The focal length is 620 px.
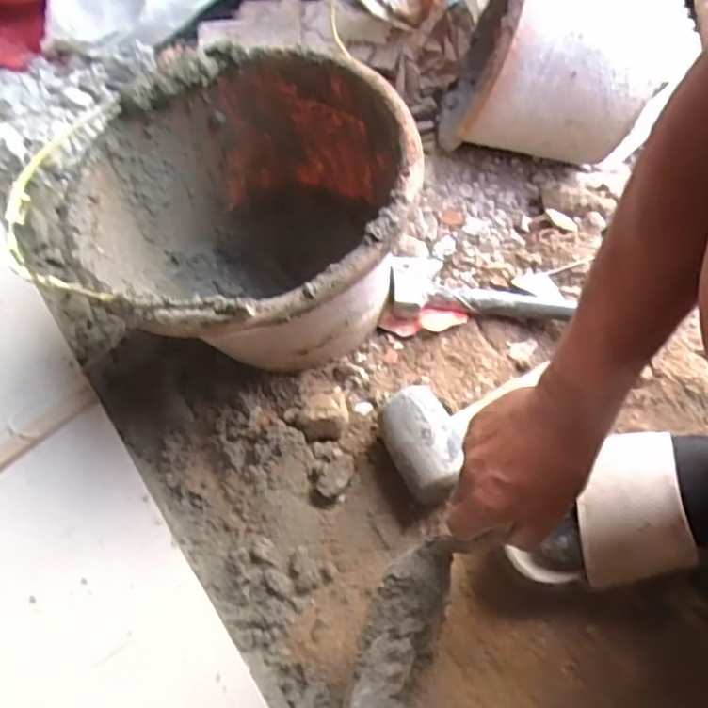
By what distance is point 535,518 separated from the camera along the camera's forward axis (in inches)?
15.41

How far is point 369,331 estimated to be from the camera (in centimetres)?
60.4

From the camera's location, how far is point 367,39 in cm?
83.7

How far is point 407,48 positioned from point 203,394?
0.521m

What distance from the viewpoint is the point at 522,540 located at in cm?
41.3

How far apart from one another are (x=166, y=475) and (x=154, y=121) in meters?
0.315

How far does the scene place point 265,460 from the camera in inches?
21.56

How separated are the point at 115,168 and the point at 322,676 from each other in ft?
1.472

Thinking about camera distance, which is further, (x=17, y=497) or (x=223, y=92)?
(x=223, y=92)

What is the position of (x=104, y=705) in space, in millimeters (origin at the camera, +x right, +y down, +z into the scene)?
(-168, 236, 417)

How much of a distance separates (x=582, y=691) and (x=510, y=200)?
528mm

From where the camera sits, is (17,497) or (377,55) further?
(377,55)

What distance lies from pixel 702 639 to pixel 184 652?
36.4cm

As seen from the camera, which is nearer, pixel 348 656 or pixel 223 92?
pixel 348 656

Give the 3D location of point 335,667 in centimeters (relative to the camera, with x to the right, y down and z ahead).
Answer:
(-1.4, 23.3, 46.3)

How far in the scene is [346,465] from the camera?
1.793 ft

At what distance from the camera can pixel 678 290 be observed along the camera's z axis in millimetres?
335

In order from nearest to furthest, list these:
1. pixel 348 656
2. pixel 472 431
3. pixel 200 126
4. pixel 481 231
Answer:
1. pixel 472 431
2. pixel 348 656
3. pixel 200 126
4. pixel 481 231

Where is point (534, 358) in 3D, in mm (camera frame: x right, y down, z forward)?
(178, 4, 615)

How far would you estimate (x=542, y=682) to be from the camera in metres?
0.447

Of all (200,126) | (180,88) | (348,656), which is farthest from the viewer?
(200,126)

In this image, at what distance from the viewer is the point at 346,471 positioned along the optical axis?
0.544 m

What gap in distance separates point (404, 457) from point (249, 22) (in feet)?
2.289
